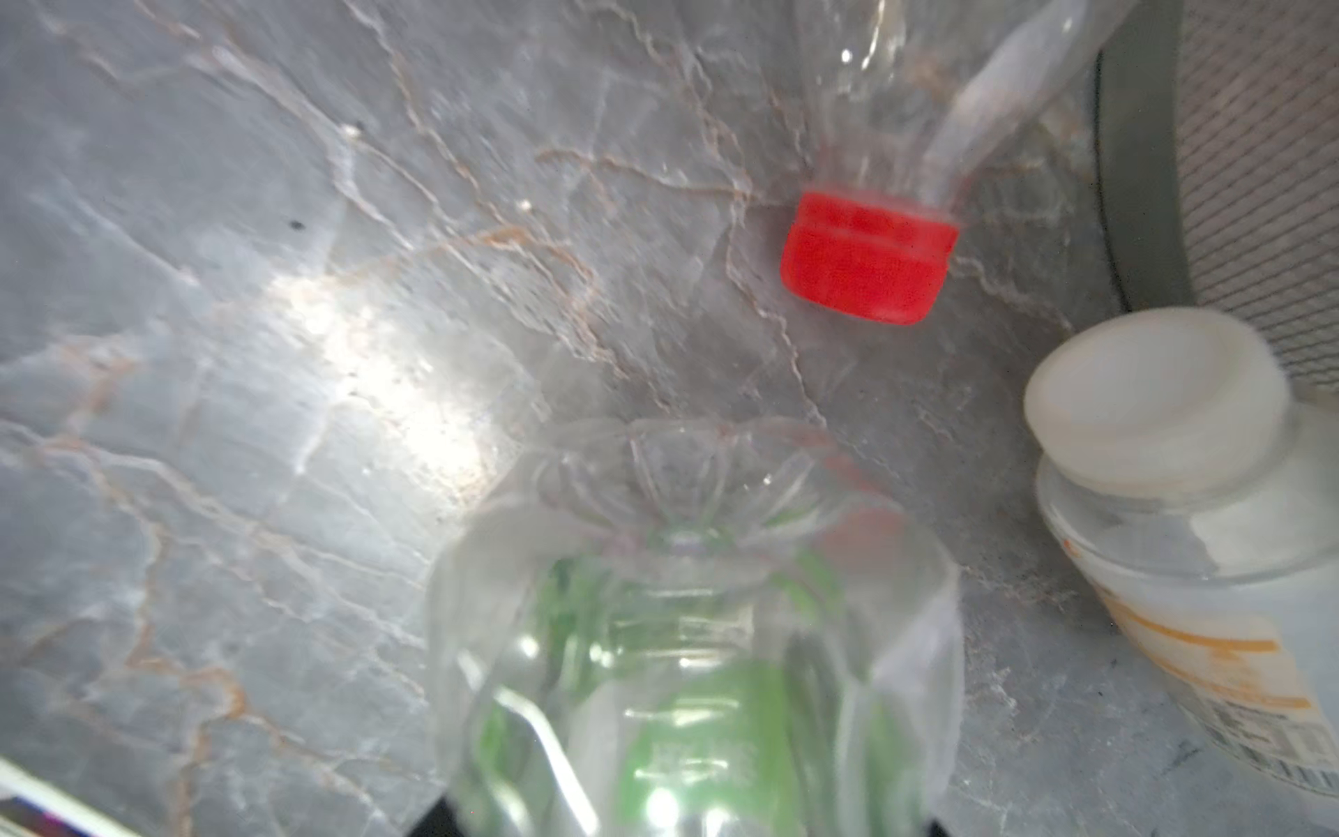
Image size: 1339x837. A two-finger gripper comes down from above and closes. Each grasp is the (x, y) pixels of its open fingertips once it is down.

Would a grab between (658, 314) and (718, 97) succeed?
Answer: No

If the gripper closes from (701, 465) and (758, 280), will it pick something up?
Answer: No

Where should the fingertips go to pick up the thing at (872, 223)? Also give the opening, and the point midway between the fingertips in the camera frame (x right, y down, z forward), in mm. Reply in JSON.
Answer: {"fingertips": [[793, 361], [861, 165]], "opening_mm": 42, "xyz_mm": [34, -29, 106]}

